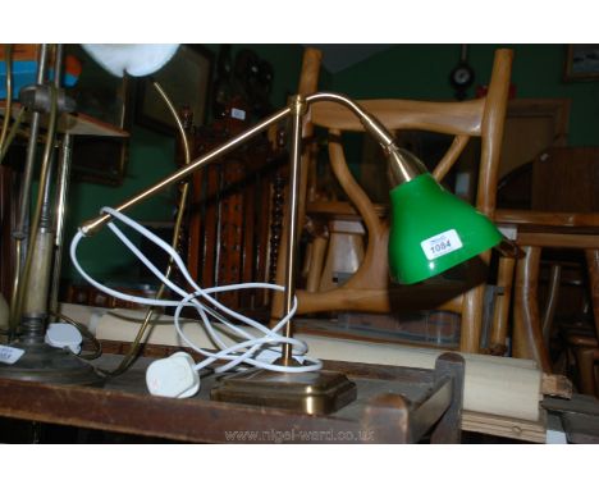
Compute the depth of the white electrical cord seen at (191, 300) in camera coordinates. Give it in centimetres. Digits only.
110.9
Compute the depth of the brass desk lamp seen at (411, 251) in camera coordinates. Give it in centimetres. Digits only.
97.4
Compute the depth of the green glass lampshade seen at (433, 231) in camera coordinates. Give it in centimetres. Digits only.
96.4
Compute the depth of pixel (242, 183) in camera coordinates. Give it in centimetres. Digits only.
194.6
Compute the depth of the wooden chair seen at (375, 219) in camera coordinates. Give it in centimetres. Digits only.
159.8
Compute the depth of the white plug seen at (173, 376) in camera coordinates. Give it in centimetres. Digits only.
98.7
